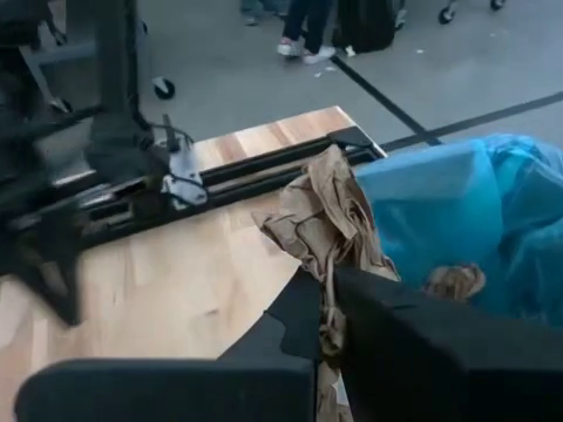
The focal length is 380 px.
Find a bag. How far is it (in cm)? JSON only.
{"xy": [454, 281], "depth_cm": 31.1}
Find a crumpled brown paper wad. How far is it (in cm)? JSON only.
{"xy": [319, 223], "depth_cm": 10.7}
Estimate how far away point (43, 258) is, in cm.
25.4
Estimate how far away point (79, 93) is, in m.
2.411
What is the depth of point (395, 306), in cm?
6.2
